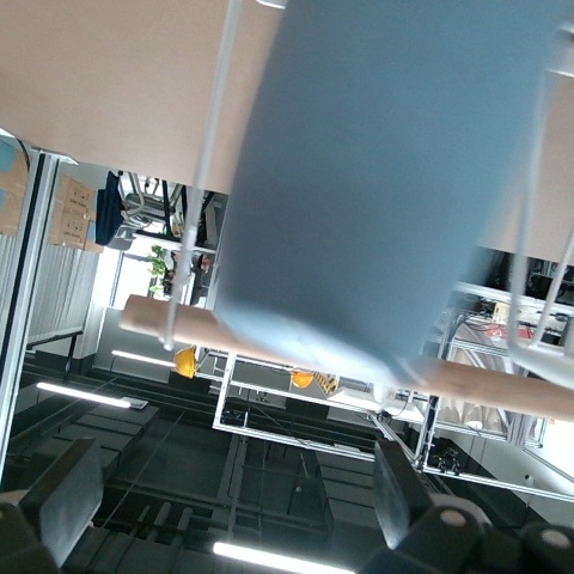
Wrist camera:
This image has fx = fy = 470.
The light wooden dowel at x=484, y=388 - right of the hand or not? Yes
